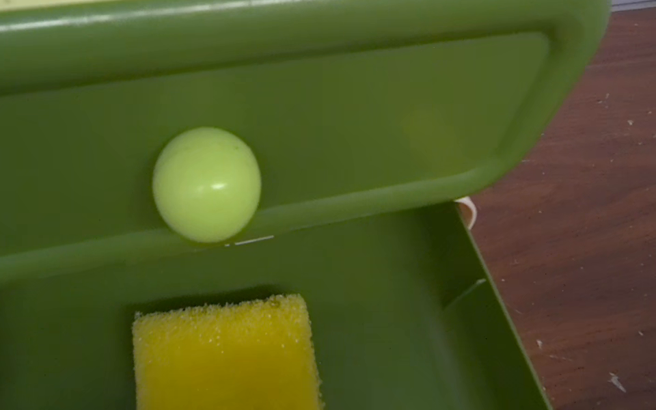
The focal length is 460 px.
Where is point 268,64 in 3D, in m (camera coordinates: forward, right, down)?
(0.095, -0.013, -0.027)

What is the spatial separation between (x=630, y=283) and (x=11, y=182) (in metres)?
0.373

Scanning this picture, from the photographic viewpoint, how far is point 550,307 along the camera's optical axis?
0.318m

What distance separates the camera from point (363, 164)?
0.426ft

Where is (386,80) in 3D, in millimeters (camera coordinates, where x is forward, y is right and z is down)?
(110, 13, -27)

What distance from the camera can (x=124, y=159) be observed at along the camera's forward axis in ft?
0.325

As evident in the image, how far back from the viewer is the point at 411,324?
226 mm

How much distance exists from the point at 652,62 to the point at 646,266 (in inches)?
10.69

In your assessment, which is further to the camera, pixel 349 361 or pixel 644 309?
pixel 644 309

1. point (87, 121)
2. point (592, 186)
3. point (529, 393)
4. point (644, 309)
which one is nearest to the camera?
point (87, 121)

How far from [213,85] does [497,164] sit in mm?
95

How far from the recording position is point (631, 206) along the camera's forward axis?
38.5cm

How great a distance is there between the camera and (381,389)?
0.214 meters

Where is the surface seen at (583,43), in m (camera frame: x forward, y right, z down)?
(0.121, 0.063, -0.038)

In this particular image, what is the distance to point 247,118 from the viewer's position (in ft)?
0.338

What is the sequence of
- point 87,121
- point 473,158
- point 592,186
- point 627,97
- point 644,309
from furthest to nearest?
point 627,97 → point 592,186 → point 644,309 → point 473,158 → point 87,121

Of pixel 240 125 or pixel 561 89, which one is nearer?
pixel 240 125

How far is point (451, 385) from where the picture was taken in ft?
0.698

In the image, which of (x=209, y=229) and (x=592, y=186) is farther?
(x=592, y=186)

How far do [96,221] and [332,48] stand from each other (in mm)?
70

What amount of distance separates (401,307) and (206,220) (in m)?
0.150

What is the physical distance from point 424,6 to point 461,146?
0.050 meters

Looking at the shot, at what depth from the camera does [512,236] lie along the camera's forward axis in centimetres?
34.7
